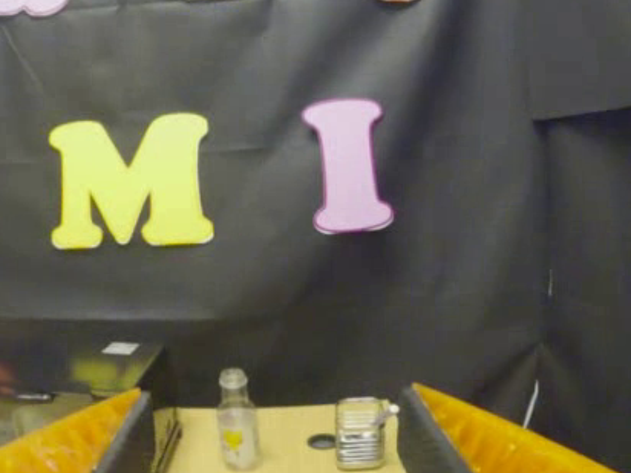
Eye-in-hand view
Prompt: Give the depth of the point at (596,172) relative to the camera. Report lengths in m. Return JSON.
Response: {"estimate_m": 0.797}

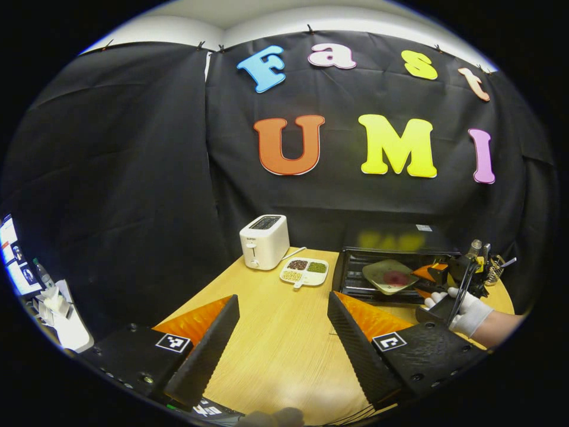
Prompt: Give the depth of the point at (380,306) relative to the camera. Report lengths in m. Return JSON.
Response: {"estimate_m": 0.422}

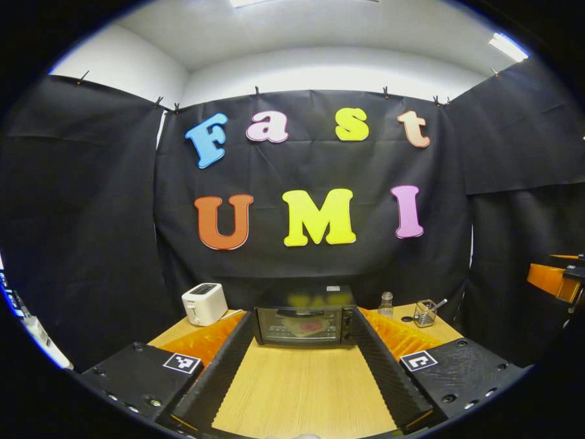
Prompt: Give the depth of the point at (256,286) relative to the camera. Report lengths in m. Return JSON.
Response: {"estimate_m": 0.962}

